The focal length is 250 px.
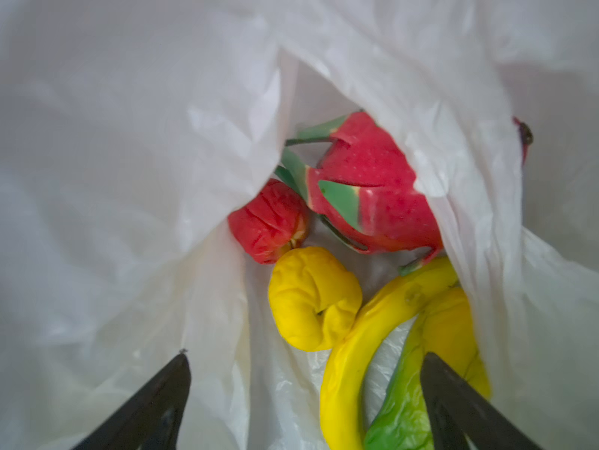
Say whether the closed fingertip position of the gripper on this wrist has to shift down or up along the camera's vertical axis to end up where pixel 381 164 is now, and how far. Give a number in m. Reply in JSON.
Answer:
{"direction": "up", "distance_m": 0.080}

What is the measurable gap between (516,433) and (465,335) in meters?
0.096

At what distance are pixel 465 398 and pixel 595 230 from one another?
178 millimetres

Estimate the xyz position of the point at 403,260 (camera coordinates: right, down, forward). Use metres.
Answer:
(0.083, 0.027, 0.198)

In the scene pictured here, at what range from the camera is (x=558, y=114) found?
0.184 m

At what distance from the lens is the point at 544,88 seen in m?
0.191

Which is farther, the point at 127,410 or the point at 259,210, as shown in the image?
the point at 259,210

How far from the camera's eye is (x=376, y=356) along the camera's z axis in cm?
19.0

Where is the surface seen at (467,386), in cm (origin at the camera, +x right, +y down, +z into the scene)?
(5.0, 4.5, 7.4)

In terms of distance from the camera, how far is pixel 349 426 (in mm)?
173

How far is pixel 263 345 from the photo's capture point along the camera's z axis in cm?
22.8

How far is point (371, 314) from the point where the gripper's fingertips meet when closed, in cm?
9.5

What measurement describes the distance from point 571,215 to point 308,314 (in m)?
0.189

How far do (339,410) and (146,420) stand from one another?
0.142m

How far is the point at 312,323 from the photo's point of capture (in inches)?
6.62

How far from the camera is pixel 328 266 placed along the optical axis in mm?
182

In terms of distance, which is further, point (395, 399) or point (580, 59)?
point (580, 59)

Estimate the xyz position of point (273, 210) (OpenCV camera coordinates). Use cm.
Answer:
(-2.1, -1.1, 20.4)

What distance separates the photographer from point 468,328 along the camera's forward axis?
0.143 m

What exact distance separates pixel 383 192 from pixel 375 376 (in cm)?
13.6

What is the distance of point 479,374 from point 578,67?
0.227 meters

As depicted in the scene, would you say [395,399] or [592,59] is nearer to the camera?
[395,399]

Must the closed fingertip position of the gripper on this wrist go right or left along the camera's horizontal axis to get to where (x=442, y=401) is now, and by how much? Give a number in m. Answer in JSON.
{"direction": "right", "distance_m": 0.044}

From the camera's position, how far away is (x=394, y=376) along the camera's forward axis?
0.529ft

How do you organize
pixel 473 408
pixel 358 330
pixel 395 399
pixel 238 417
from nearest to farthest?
pixel 473 408 < pixel 395 399 < pixel 358 330 < pixel 238 417

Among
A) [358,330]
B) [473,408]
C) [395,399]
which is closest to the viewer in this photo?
[473,408]

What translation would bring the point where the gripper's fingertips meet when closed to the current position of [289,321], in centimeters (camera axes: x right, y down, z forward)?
(-0.8, 1.1, 7.5)
